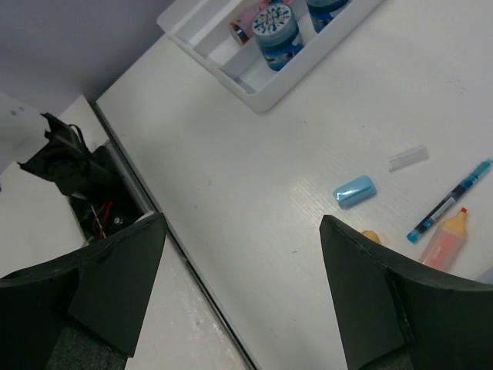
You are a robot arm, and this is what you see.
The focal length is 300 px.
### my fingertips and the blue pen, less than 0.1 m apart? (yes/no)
no

